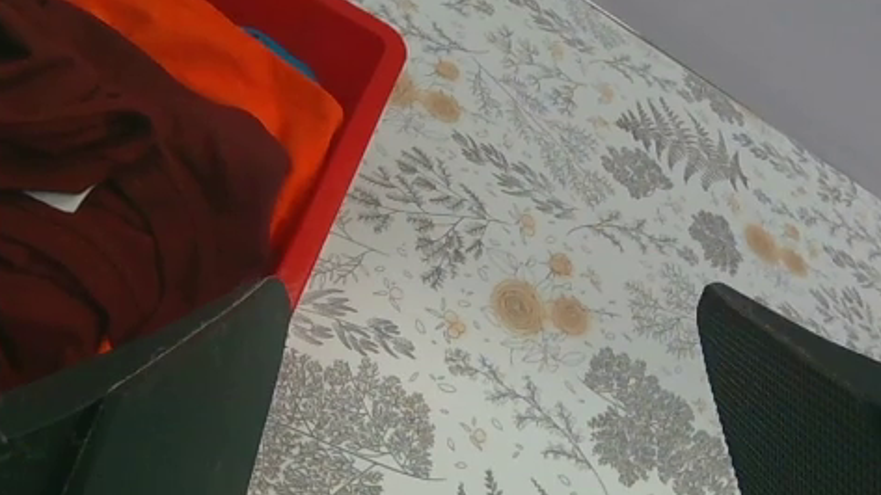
### For the maroon cloth near (x=34, y=97) to come late in a sideways sweep across the picture, which side should the sweep start on, right or left?
Right.

### To move the orange shirt near (x=166, y=19) closer to the middle of the picture, which way would it have to go, right or left?
Right.

